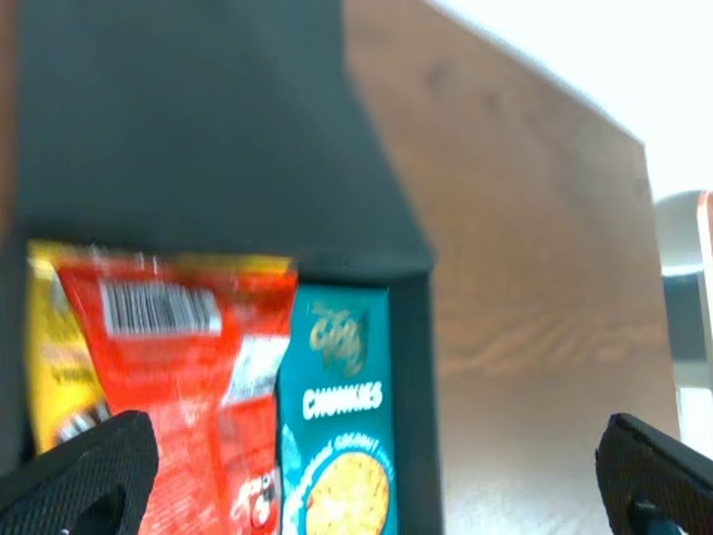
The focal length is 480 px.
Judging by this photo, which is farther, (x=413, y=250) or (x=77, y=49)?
(x=413, y=250)

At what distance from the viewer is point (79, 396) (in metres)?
0.194

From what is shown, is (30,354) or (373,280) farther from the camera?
(373,280)

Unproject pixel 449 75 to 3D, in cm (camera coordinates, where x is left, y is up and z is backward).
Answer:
(-8.8, 18.2, -45.1)

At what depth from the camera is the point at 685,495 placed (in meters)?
0.068

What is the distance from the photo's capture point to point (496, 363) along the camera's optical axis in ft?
1.446

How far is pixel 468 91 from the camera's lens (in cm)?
47.0

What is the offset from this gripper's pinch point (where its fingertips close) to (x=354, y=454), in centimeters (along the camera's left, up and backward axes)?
(0.3, -6.8, -16.9)

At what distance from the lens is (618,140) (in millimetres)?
717

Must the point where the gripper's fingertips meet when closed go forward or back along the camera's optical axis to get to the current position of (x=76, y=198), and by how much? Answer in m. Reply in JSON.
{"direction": "forward", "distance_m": 0.070}

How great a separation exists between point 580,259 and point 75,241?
1.801 ft

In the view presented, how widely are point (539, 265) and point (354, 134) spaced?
29.7 cm

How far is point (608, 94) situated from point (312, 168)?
22.33 inches

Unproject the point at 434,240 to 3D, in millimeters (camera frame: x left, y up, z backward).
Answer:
(-66, 23, -407)

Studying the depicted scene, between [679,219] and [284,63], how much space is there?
1.030m

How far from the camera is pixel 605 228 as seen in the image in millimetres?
638

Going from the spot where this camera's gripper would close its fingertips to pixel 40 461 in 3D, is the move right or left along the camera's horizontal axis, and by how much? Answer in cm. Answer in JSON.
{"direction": "left", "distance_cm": 4.9}

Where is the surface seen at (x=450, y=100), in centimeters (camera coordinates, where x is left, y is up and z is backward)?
(-8.9, 15.6, -44.8)

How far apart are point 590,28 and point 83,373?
576mm

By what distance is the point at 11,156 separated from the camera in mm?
224

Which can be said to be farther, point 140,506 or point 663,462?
point 140,506

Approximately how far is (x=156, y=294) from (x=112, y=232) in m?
0.030

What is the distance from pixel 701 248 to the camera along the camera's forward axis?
0.968 meters

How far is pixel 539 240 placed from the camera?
521 millimetres

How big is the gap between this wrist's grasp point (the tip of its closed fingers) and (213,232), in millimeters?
126

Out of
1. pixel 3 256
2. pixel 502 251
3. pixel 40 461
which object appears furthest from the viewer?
pixel 502 251

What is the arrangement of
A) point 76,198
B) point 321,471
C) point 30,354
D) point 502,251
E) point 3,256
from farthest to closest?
point 502,251 → point 321,471 → point 3,256 → point 30,354 → point 76,198
